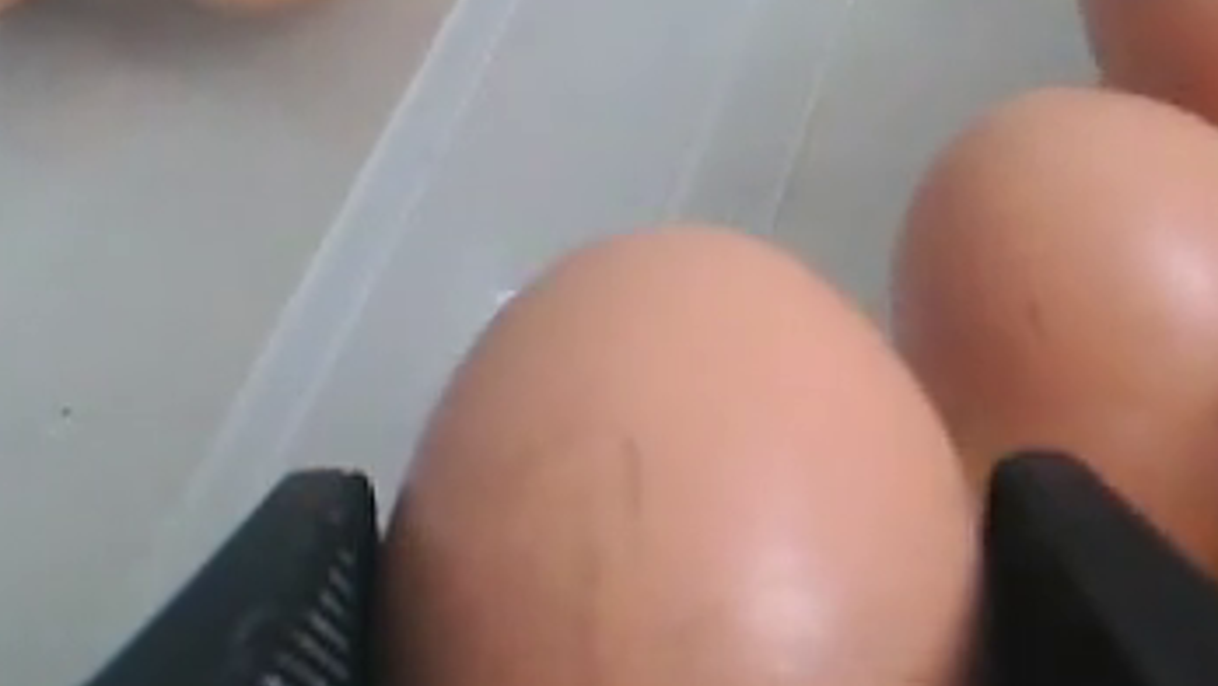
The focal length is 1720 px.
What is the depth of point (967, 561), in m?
0.11
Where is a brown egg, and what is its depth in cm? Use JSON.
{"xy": [680, 561], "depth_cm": 9.2}
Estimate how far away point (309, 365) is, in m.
0.18
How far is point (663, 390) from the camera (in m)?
0.10
